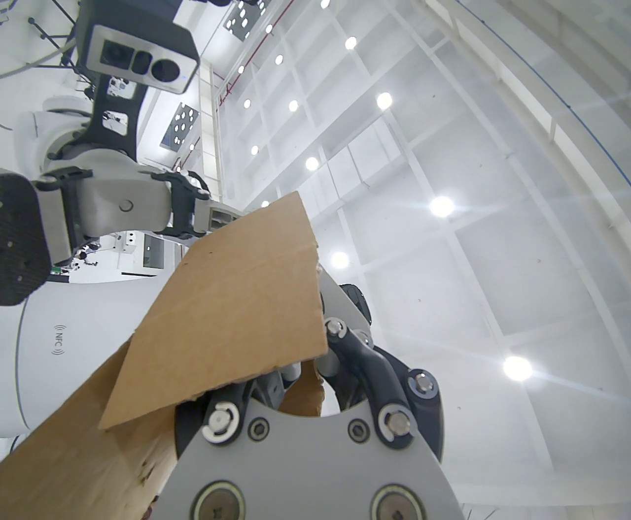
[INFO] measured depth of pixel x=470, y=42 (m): 3.44
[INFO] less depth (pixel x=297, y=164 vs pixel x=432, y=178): pixel x=432, y=178
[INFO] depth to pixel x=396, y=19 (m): 4.45
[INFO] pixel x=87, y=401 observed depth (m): 0.06
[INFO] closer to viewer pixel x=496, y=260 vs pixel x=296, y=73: pixel x=496, y=260
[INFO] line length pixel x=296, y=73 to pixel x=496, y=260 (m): 6.52
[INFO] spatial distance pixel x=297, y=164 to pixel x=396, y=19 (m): 3.55
